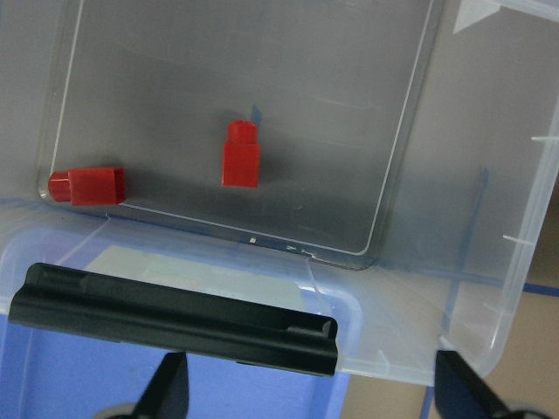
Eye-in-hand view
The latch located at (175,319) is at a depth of 0.224 m.
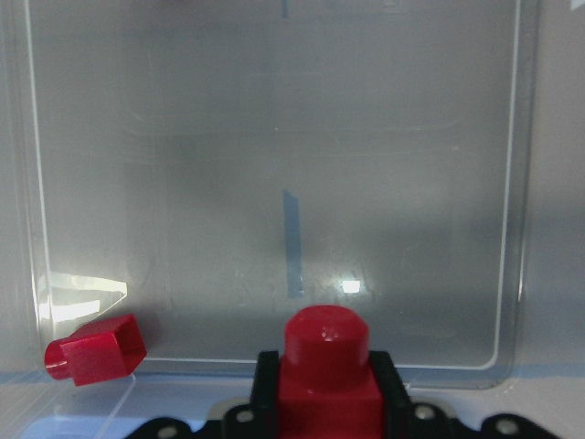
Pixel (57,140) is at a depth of 0.281 m.
